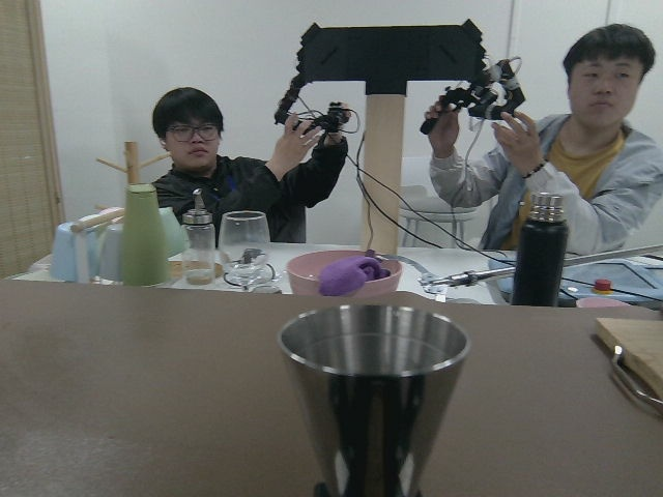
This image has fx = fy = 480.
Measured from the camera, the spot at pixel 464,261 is 1.18 m away.
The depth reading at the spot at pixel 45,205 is 1.80 m.
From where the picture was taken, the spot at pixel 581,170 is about 1.34 m away.
